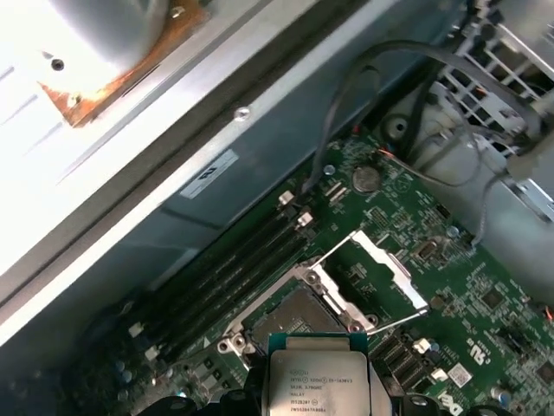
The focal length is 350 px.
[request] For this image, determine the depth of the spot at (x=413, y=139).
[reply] 273 mm.
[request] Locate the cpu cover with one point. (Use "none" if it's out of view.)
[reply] (x=392, y=265)
